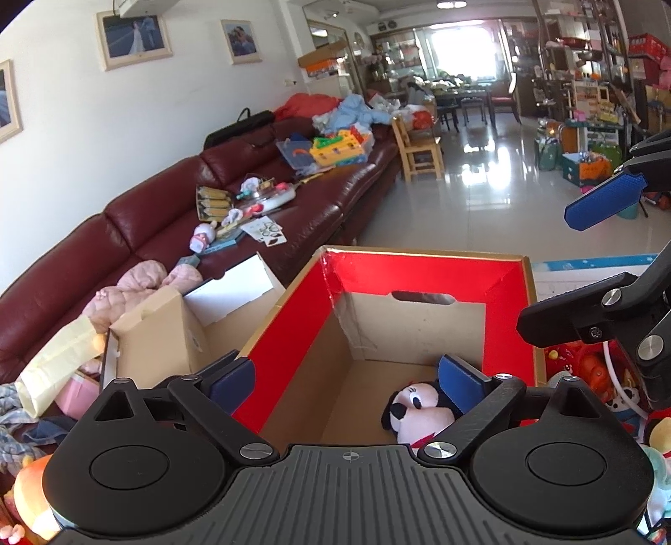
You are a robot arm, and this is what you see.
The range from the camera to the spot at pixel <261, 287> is 78 centimetres.
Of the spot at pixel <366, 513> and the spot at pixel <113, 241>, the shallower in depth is the spot at pixel <366, 513>.
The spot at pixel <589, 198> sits 13 centimetres from the camera.
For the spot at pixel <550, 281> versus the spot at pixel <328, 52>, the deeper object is the spot at pixel <328, 52>.
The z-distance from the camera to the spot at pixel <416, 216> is 208 centimetres.
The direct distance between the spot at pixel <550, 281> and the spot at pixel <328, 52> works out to 307 centimetres.
